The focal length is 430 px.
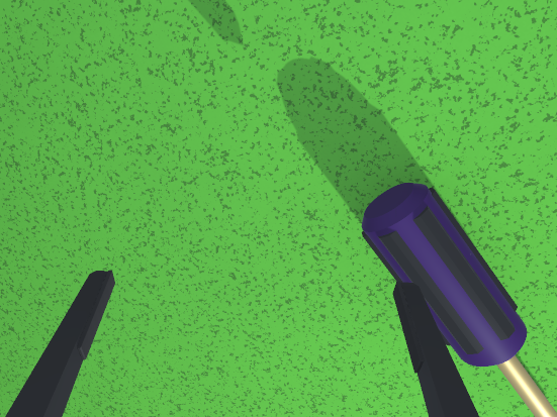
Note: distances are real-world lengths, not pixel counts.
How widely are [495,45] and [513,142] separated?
30 mm

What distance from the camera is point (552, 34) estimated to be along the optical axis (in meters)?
0.123

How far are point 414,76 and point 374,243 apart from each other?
54 mm

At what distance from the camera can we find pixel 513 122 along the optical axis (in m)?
0.134

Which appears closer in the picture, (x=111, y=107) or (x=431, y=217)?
(x=431, y=217)

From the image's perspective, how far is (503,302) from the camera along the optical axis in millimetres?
139

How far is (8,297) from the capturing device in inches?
8.05

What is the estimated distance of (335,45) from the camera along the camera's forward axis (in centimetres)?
13.4

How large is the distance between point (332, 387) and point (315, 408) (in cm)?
1.5

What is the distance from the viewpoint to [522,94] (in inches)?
5.12

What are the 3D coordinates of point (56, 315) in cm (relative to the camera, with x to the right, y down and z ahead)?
(-10.7, 5.2, 20.3)

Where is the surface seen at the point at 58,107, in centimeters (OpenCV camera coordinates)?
(-8.5, -3.9, 16.0)

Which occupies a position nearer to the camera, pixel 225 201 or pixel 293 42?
pixel 293 42

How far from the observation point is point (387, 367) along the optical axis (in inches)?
7.03

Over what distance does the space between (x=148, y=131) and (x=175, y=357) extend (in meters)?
0.107

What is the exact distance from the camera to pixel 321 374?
18.6 cm

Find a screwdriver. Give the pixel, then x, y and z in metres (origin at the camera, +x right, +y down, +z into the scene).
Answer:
(455, 287), at (0.053, 0.024, 0.132)
